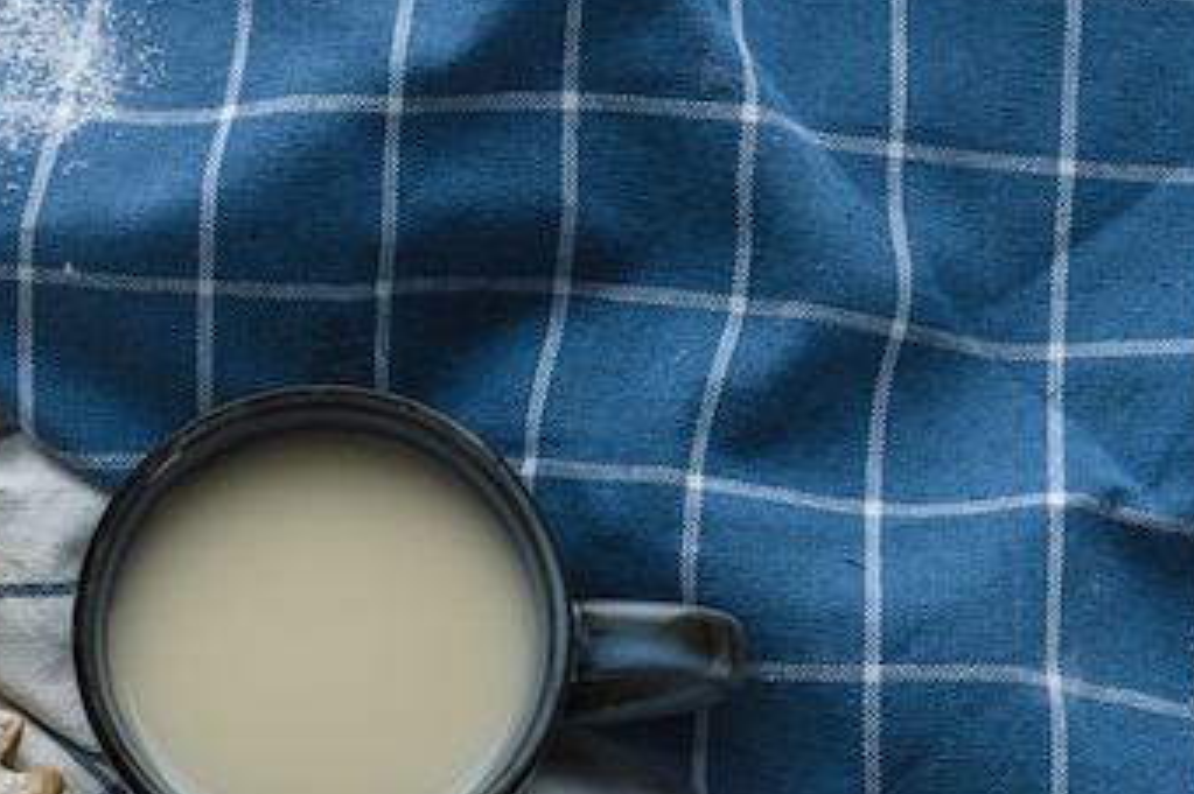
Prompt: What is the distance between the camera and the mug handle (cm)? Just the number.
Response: 75.1

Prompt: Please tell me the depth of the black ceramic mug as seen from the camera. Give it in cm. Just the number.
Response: 75.9

